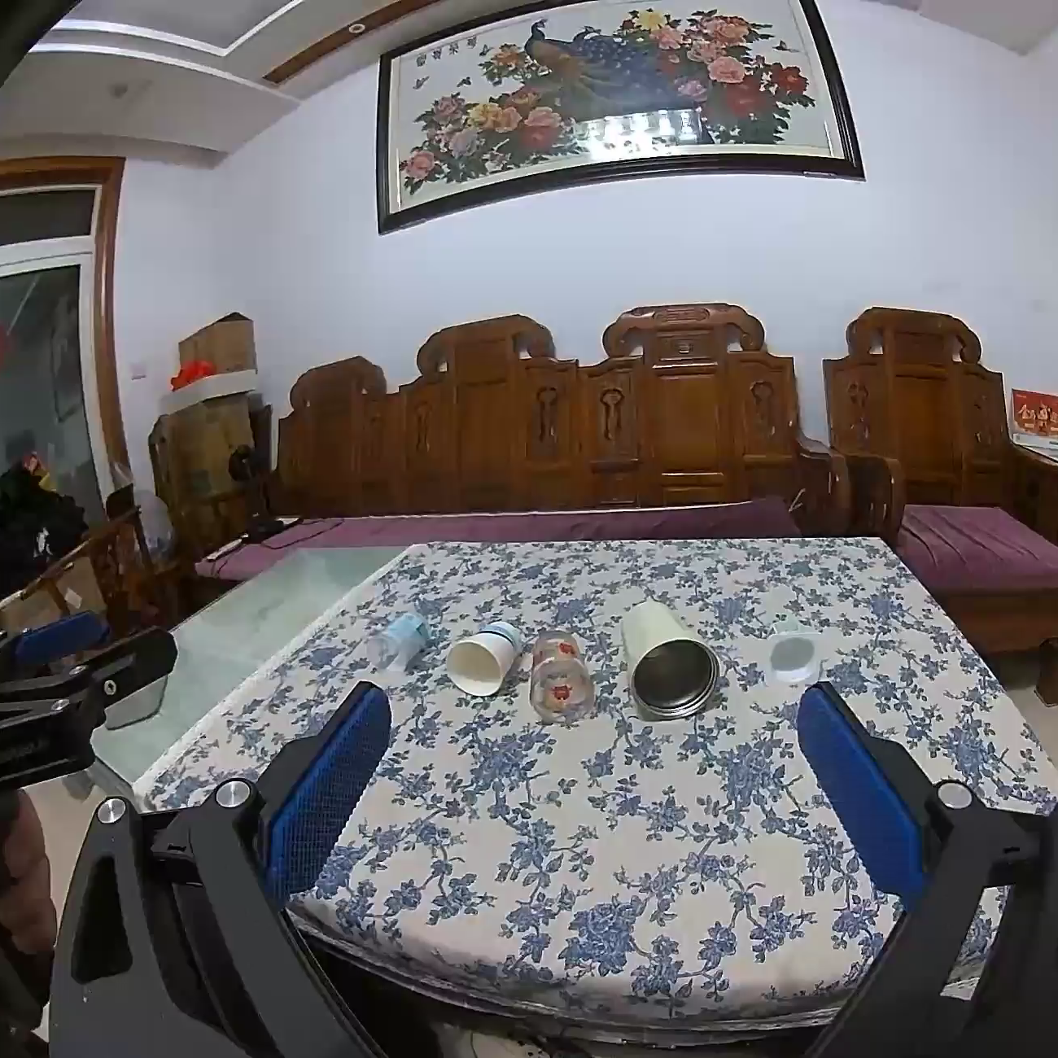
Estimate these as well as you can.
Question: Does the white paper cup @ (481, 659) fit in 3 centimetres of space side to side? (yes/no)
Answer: No

